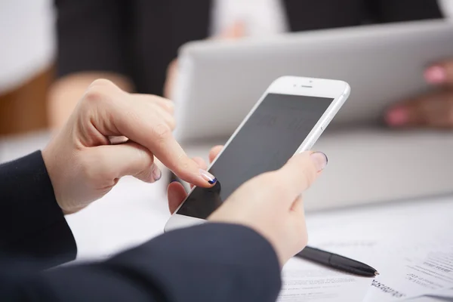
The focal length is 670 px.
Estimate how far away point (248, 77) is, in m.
0.55
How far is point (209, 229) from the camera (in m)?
0.31
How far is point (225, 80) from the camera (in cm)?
54.6
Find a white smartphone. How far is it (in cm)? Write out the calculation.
Pixel: (266, 140)
Edges: (166, 230), (341, 81)
Span in the image = √((341 − 166)² + (230 − 81)²) = 230 px
Real span ≈ 14.5 cm
Distance = focal length × real span / span in the image = 670 × 14.5 / 230 = 42.2 cm
